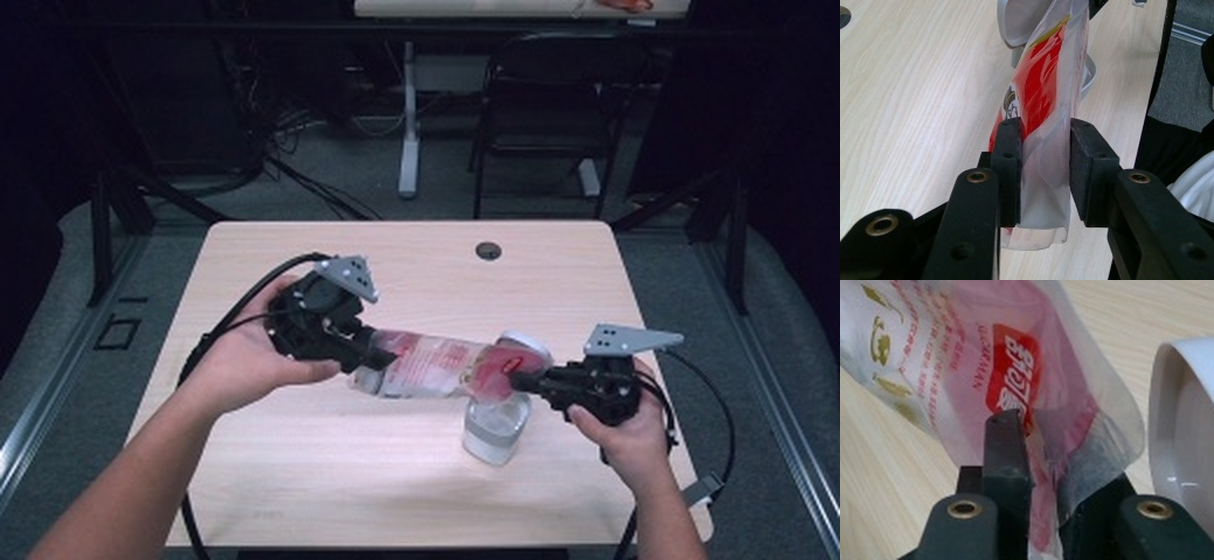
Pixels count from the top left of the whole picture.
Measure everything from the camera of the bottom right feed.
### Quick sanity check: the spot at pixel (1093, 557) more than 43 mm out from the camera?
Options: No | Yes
Yes

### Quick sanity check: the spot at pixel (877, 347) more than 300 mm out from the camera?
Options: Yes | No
No

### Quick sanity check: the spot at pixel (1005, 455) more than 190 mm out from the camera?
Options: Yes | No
No

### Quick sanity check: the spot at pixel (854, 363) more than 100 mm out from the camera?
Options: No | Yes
Yes

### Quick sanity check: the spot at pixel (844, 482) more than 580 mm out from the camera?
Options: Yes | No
No

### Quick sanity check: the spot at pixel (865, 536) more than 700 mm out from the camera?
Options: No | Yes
No

